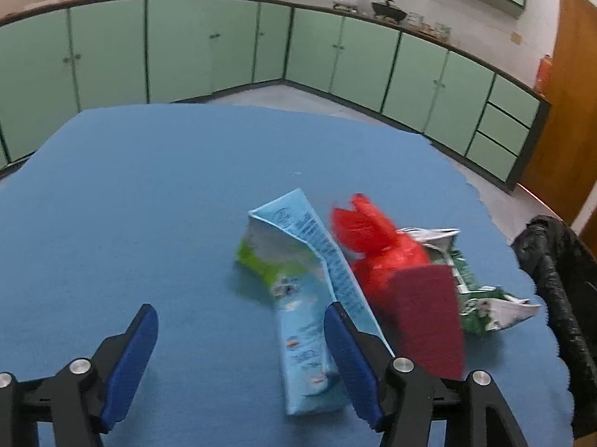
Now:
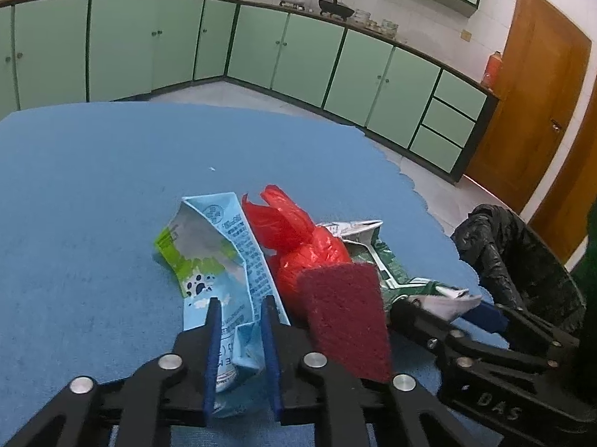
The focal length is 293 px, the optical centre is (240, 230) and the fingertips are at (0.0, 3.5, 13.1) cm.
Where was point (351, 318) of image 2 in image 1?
[434, 318]
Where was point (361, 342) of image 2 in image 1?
[441, 341]
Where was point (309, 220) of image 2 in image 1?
[393, 225]
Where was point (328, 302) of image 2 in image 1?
[414, 303]
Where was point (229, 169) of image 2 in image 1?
[302, 175]
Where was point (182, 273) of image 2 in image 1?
[268, 279]
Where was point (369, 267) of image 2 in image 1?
[449, 271]
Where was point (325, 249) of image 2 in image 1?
[409, 253]
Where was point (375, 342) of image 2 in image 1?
[453, 342]
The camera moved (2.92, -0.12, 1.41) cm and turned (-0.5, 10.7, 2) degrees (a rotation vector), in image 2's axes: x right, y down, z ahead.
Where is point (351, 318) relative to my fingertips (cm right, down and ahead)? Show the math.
In image 1: (434, 318)
Lens distortion: too large to triangulate
Depth ~ 13.1 cm
Right of the camera ~ 5.4 cm
Down from the camera ~ 4.3 cm
From the fingertips = (right, down, depth) - fingertips = (5.4, 4.3, 13.1) - (0.0, 3.5, 13.1) = (5.4, 0.8, 0.0) cm
Between the fingers? no
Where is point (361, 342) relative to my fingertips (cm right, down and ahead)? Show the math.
In image 1: (441, 341)
Lens distortion: too large to triangulate
Depth ~ 12.6 cm
Right of the camera ~ 5.8 cm
Down from the camera ~ 5.4 cm
From the fingertips = (right, down, depth) - fingertips = (5.8, 5.4, 12.6) - (0.0, 3.5, 13.1) = (5.8, 1.9, -0.5) cm
Between the fingers? no
